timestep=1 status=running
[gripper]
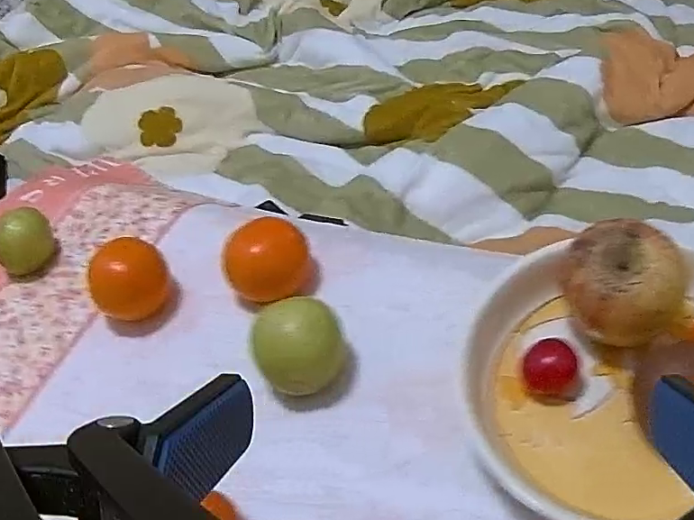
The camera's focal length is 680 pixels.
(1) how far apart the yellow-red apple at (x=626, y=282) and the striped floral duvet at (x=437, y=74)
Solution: 68.7cm
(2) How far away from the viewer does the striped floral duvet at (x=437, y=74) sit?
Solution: 97.8cm
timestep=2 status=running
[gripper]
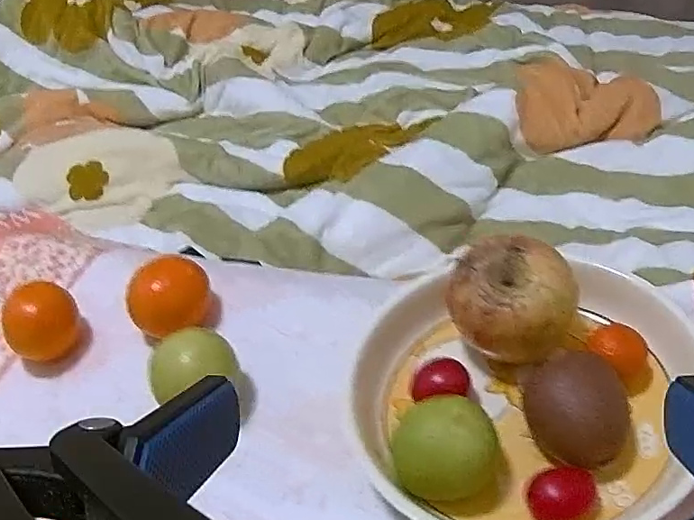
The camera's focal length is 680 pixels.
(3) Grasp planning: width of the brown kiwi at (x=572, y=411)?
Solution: 5.2cm
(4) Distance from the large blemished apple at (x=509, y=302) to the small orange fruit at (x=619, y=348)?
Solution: 6.6cm
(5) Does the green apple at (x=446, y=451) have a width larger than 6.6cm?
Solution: No
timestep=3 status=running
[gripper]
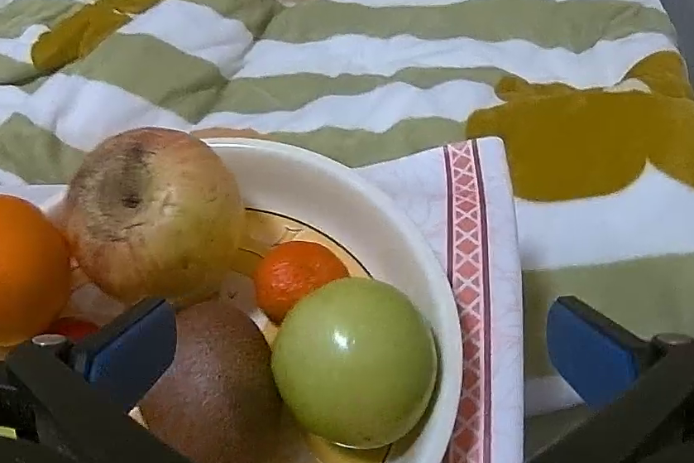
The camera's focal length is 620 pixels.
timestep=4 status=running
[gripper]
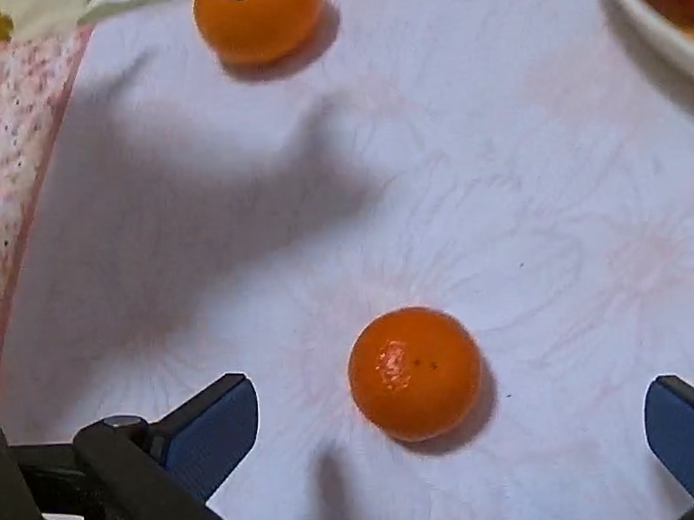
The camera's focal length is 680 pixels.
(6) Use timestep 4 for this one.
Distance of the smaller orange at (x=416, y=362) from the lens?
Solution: 17.5cm
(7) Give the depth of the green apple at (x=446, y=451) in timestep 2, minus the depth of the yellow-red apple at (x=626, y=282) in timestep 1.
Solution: -5.1cm
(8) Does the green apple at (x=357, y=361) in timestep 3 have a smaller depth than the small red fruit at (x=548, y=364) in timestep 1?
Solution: Yes
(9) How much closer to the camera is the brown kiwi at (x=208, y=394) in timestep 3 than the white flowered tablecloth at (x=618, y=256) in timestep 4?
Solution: 3.5cm
